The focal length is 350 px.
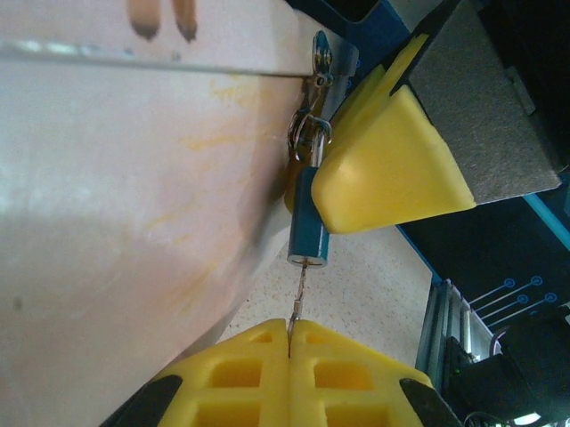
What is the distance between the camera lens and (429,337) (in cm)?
46.2

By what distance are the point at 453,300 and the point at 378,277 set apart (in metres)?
0.275

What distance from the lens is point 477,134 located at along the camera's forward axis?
85mm

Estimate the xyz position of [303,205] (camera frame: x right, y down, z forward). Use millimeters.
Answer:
(5, -2, 92)

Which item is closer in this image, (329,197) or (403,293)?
(329,197)

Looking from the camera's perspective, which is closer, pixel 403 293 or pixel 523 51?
pixel 523 51

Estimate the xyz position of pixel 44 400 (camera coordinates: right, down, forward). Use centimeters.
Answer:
(-3.0, 2.4, 4.3)

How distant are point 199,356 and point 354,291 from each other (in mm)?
336

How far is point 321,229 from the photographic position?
0.302 feet

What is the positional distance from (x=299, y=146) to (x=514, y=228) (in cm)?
67.5

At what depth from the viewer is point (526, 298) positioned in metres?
0.637

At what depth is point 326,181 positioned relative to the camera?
8.9 cm

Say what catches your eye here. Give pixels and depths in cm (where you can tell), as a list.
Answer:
- padlock (309, 227): 9.1 cm
- key (298, 298)

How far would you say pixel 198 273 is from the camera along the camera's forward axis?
6.7 cm

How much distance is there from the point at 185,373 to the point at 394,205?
6.1 cm

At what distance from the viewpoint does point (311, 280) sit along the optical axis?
34.0 cm

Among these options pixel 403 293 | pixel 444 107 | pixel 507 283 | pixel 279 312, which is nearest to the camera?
pixel 444 107

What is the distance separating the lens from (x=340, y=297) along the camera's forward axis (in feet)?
1.181
